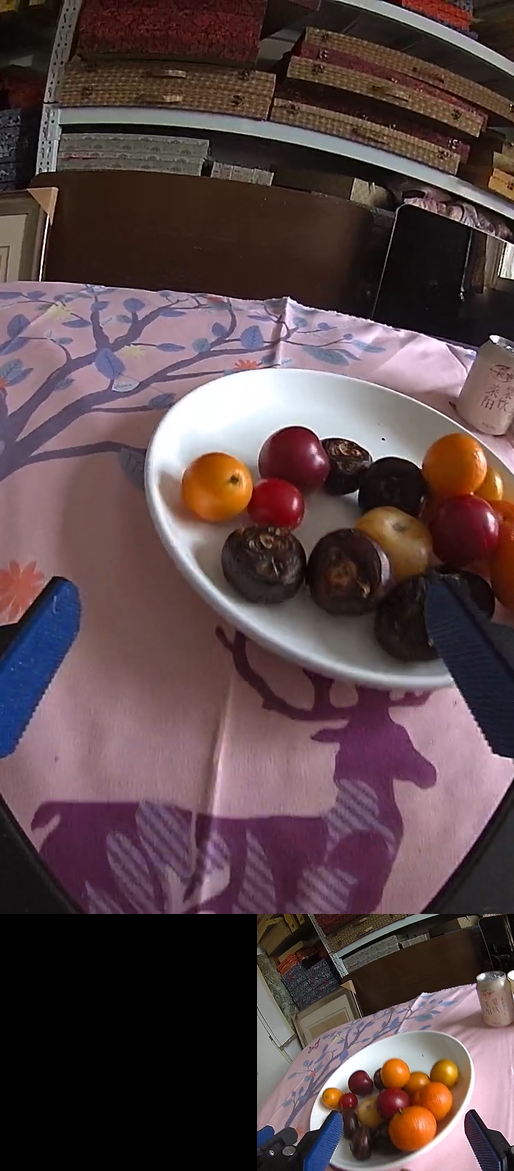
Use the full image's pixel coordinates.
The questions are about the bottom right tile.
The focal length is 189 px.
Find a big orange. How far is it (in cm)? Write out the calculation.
Location: (412, 1128)
Endpoints: (390, 1140), (434, 1116)
Size in the image = √((434 − 390)² + (1140 − 1116)²) = 50 px
Physical size ≈ 4.5 cm
Distance = focal length × physical size ÷ size in the image = 189 × 4.5 ÷ 50 = 17.0 cm
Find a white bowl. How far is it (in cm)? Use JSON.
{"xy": [421, 1044], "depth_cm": 32.8}
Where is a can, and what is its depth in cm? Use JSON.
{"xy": [494, 998], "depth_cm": 27.0}
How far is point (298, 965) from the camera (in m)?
1.191
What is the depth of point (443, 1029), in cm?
36.7
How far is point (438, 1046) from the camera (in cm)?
30.1
